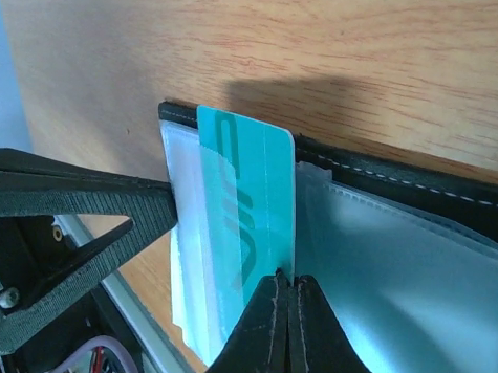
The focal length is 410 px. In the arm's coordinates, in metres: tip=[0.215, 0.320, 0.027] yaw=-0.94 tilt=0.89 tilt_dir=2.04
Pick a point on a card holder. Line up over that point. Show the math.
Card holder: pixel (477, 201)
Spot straight below the gripper: (325, 277)
Offset right in the image ≈ 0.032 m
Offset up in the image ≈ 0.031 m
Image right, in the arm's axes = (cos(yaw), sin(yaw)) = (cos(-0.94), sin(-0.94)) = (0.590, -0.808)
Image up, in the arm's axes = (-sin(yaw), cos(yaw)) = (0.808, 0.590)
Move = offset right × image right + offset up × image up = 0.032 × (0.590, -0.808) + 0.031 × (0.808, 0.590) = (0.044, -0.008) m
Target = tip + move = (0.215, 0.320) + (0.044, -0.008) = (0.259, 0.312) m
Length of the move = √(0.044² + (-0.008)²) = 0.045 m
Lined up before the move (within 0.02 m)? 0.045 ≥ 0.02, so no
